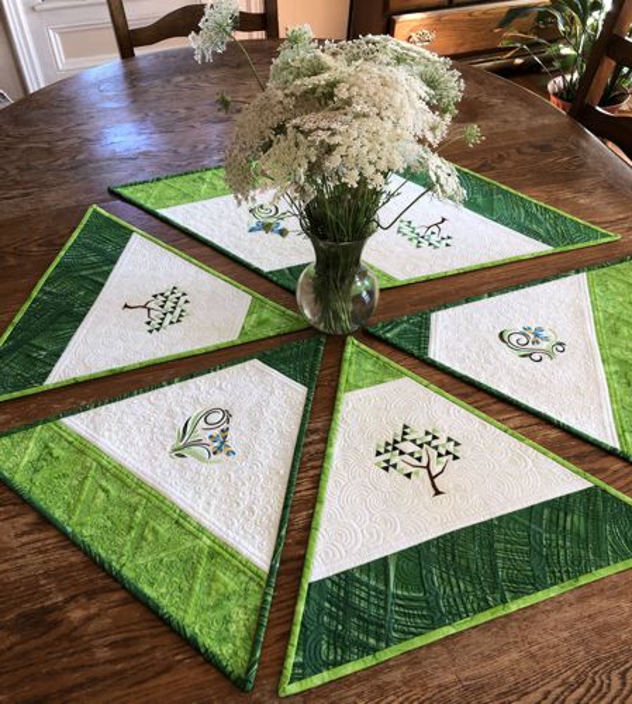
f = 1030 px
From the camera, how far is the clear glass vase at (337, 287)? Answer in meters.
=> I'd estimate 1.72 m.
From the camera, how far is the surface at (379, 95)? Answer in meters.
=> I'd estimate 1.42 m.
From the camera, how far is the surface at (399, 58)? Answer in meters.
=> I'd estimate 1.57 m.
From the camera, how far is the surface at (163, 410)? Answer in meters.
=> I'd estimate 1.67 m.
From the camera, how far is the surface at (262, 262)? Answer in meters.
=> I'd estimate 1.93 m.
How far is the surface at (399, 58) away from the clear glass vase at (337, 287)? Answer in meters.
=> 0.38 m
